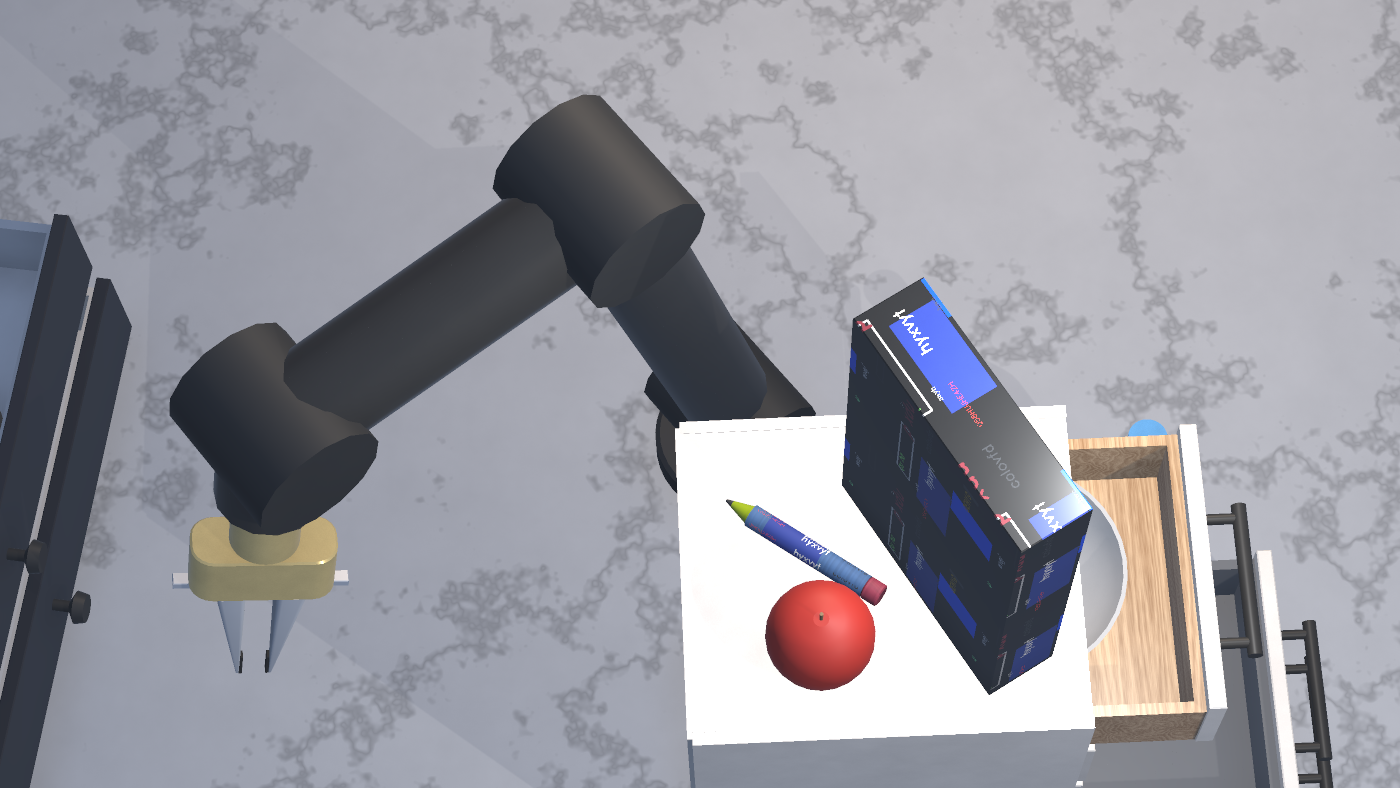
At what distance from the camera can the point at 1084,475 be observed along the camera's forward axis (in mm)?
2264

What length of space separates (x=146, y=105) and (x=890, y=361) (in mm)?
1141

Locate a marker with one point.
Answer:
(810,552)

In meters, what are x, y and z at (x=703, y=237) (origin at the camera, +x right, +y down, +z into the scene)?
(0.003, -0.139, 2.771)

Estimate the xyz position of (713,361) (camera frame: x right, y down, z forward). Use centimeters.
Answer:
(1.0, -2.5, 238.0)

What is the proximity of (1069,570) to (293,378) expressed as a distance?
1.752 ft

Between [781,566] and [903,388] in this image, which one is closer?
[903,388]

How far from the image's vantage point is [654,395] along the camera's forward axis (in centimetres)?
259.4

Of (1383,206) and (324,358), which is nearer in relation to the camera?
(324,358)

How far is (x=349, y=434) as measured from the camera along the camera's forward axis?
2077 mm

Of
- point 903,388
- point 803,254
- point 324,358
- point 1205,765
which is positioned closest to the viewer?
point 903,388

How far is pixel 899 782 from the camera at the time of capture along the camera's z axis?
2.214 meters

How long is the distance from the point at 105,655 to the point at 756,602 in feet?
2.388

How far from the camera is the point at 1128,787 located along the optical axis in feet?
8.081

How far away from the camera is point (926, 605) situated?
214.3cm

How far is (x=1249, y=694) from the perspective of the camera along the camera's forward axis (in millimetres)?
2472

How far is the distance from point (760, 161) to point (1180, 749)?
2.212 feet

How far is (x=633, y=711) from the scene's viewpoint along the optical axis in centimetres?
260.2
